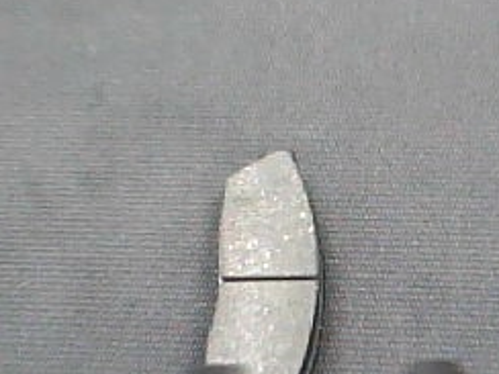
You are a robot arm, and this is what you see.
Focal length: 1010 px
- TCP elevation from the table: 19 centimeters
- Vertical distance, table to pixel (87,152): 0 centimeters
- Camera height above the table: 31 centimeters
